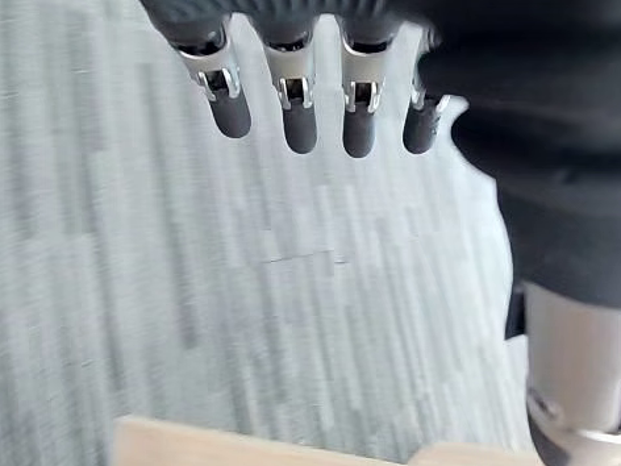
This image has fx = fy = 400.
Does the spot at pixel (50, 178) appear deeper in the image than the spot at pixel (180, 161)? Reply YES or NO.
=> NO.
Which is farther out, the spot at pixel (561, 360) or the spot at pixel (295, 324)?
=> The spot at pixel (295, 324).
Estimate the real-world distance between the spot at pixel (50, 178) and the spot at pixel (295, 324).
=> 19.7in.
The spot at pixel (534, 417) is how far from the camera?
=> 2.7in.
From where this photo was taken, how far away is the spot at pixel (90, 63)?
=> 26.0in.
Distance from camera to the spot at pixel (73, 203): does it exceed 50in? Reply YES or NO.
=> NO.
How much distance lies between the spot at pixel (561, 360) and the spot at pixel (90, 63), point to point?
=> 30.3in.
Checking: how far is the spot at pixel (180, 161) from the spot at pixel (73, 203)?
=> 7.3in.
